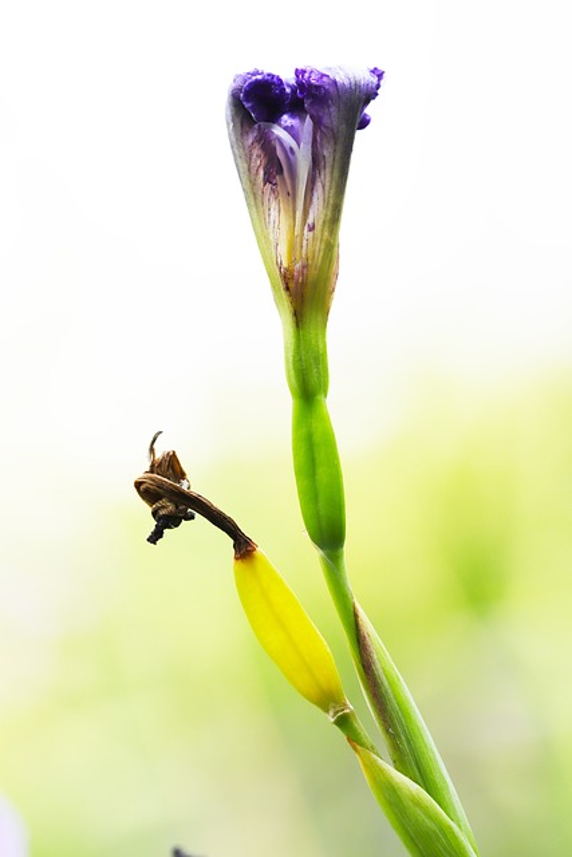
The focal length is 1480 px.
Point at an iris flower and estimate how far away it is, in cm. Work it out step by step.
Pixel: (298, 172)
Edge pixels: (295, 322), (300, 70)
Size in pixels = √((300 - 295)² + (322 - 70)²) = 252 px
Real size ≈ 3.8 cm
Depth = focal length × real size / size in pixels = 1480 × 3.8 / 252 = 22.3 cm
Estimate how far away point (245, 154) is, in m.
0.226
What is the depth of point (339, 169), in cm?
22.2
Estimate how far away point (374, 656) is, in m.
0.210
